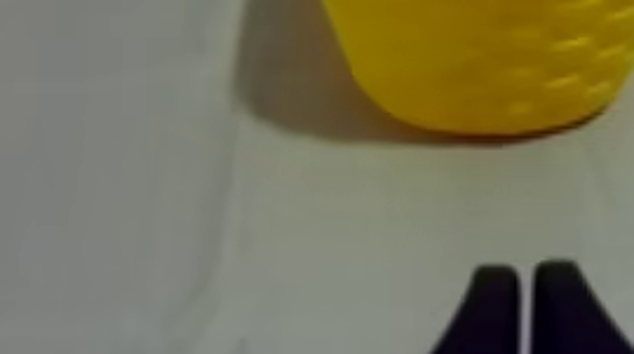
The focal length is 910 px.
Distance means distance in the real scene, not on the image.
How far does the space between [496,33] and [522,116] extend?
5.8 centimetres

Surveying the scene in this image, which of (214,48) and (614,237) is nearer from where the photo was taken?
(614,237)

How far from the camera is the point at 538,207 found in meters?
0.416

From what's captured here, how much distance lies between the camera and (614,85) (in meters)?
0.437

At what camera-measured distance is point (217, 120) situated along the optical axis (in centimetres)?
48.7

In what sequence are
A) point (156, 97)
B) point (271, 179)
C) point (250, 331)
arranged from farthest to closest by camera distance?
1. point (156, 97)
2. point (271, 179)
3. point (250, 331)

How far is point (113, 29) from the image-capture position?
0.561m

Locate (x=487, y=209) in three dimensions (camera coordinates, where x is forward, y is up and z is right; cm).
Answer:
(42.0, -1.6, 7.9)

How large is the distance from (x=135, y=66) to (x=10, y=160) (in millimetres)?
96

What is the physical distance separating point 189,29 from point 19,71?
11.0 centimetres

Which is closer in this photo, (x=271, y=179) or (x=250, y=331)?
(x=250, y=331)

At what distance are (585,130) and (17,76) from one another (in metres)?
0.336

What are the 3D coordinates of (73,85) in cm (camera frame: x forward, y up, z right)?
(52.2, 5.1, -14.5)

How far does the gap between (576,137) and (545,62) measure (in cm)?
5.8

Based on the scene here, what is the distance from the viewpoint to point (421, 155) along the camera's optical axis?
45.1 centimetres

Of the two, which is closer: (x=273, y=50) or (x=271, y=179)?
(x=271, y=179)

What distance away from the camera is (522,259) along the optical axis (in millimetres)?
396

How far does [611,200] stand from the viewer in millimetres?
414

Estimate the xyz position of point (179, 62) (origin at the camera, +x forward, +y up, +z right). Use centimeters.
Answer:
(52.7, 6.6, -8.1)

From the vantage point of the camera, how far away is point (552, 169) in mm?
433

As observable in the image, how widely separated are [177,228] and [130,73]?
0.131m

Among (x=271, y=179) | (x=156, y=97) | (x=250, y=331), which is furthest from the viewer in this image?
(x=156, y=97)

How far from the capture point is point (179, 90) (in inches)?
20.04
